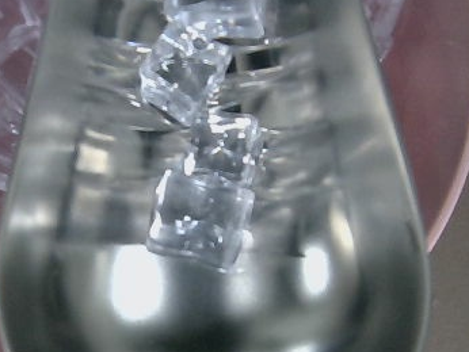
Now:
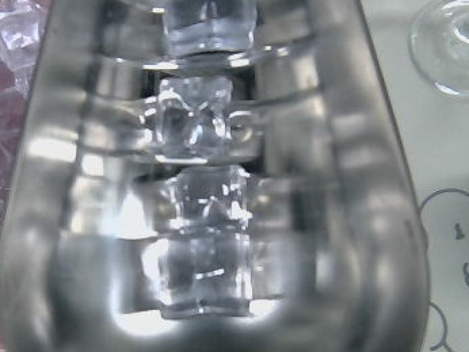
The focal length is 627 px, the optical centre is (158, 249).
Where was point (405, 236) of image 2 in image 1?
moved
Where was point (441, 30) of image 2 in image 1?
out of view
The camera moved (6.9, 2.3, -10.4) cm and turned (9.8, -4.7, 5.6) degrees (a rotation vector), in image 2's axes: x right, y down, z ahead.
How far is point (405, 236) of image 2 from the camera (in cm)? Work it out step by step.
Match in image 1: it moved, so can't triangulate
Depth ≈ 14.6 cm
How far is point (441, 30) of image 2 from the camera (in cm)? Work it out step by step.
Match in image 1: out of view, so can't triangulate
Depth ≈ 38.7 cm
